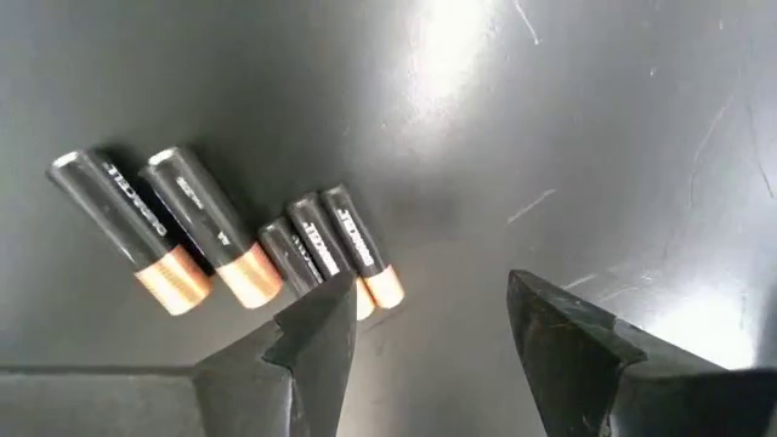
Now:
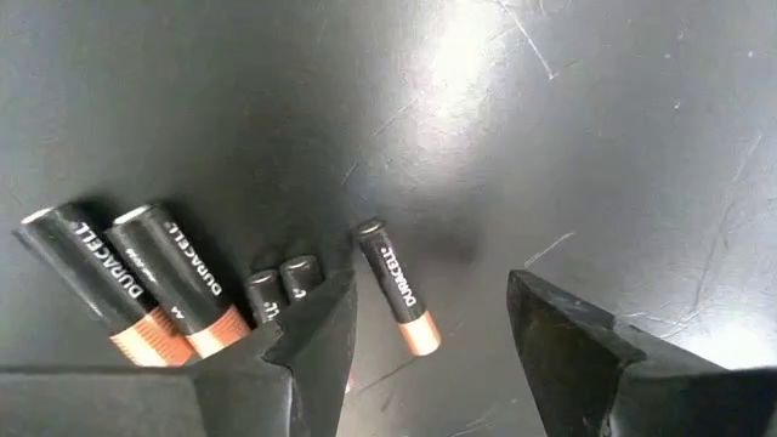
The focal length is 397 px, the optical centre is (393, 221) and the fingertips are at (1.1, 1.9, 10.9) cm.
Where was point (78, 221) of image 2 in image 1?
[107, 163]
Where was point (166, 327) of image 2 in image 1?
[187, 264]
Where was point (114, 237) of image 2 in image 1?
[149, 176]
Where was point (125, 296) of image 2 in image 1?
[148, 236]
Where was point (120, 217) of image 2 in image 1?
[152, 158]
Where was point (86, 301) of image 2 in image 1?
[113, 240]
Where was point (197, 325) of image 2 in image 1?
[222, 260]
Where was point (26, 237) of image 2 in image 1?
[58, 179]
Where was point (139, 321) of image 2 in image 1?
[160, 259]
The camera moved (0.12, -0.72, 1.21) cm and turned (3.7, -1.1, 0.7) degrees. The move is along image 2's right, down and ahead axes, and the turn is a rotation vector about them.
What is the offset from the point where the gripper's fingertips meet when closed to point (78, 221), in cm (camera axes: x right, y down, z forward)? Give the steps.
Match in image 1: (107, 163)
Lens distortion: small
With the camera's turn undone = (107, 163) rotated by (-3.7, 1.1, -0.7) degrees = (120, 193)
Shift in x = 120 - 78 = 42 px
Pixels from centre = 120 - 393 = -273 px
Depth = (focal length * move right - pixels from centre * move ahead) / shift = (397 * 0.12 - (-273) * 1.21) / 42 = (47.64 - (-330.33)) / 42 = 377.97 / 42 = 9.0 cm
Right of the camera: about -7.3 cm
Down from the camera: about 0.0 cm
Offset = (right, down, depth) - fingertips = (-7.3, 0.0, 9.0) - (1.1, 1.9, 10.9) = (-8.4, -1.9, -1.9) cm
Between the fingers? no
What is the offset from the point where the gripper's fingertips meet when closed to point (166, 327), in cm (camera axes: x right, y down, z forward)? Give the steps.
Match in image 1: (187, 264)
Lens distortion: small
With the camera's turn undone = (187, 264) rotated by (-3.7, 1.1, -0.7) degrees = (195, 292)
Shift in y = 292 - 327 = -35 px
Pixels from centre = 292 - 221 = 71 px
Depth = (focal length * move down - pixels from centre * move ahead) / shift = (397 * (-0.72) - 71 * 1.21) / (-35) = (-285.84 - 85.91) / (-35) = -371.75 / (-35) = 10.6 cm
Right of the camera = (x - centre x) * depth / focal length = (166 - 393) * 10.6 / 397 = -6.1 cm
Down from the camera = (y - centre y) * depth / focal length = (327 - 221) * 10.6 / 397 = 2.8 cm
Offset = (right, down, depth) - fingertips = (-6.1, 2.8, 10.6) - (1.1, 1.9, 10.9) = (-7.2, 0.9, -0.3) cm
Between the fingers? no
